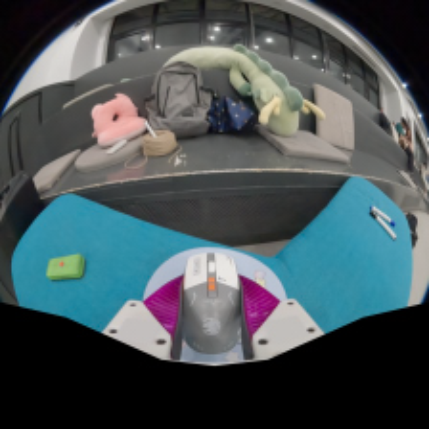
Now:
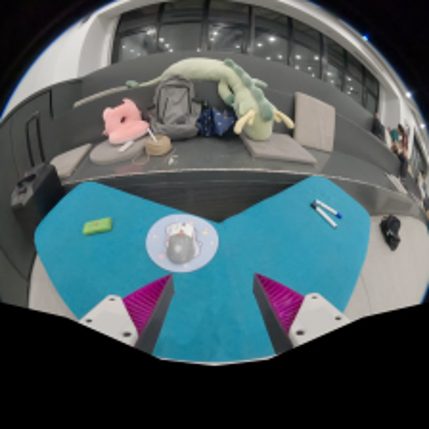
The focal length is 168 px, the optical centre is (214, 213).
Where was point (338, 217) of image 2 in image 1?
[392, 225]
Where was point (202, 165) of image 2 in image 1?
[222, 165]
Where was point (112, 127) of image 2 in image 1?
[101, 126]
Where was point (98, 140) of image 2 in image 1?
[88, 144]
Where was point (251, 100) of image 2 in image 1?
[274, 86]
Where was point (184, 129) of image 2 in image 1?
[192, 122]
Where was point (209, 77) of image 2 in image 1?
[218, 64]
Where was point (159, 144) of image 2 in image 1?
[161, 140]
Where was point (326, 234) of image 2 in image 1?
[390, 250]
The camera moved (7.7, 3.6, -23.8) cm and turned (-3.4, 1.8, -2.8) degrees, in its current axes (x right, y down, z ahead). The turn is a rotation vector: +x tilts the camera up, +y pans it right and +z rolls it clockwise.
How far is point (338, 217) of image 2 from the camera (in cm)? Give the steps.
Same point in image 1: (392, 225)
Lens distortion: too large to triangulate
Depth by eye ≈ 55.4 cm
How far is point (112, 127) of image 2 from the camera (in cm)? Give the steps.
Same point in image 1: (101, 126)
Lens distortion: too large to triangulate
Depth by eye ≈ 83.6 cm
